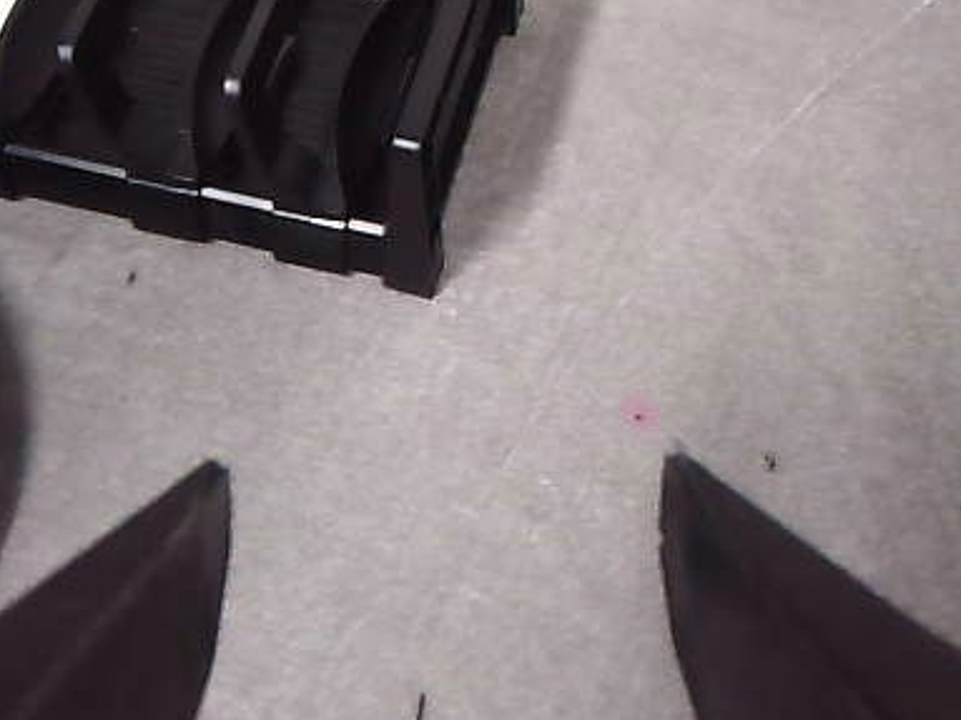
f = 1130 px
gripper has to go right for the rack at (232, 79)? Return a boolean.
false
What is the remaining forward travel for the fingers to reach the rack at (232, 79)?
18.0 centimeters
